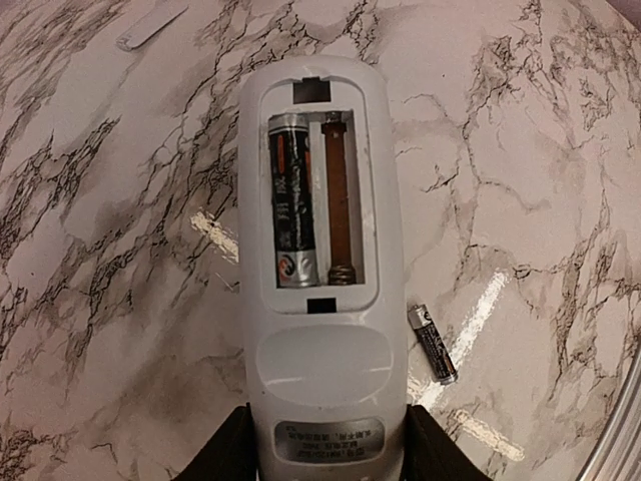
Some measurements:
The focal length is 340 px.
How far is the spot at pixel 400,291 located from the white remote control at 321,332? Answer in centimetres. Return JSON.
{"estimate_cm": 2.3}
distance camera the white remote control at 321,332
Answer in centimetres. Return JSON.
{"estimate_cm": 7.9}
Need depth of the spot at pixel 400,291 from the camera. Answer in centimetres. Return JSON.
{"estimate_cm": 8.6}
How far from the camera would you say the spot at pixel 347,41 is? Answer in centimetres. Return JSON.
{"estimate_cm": 20.1}
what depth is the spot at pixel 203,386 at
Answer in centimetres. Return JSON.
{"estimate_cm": 14.9}
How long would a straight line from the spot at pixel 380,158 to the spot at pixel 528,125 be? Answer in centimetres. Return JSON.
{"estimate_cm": 18.0}
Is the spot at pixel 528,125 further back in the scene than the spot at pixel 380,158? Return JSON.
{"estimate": true}
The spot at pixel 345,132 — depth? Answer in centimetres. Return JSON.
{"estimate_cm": 8.7}
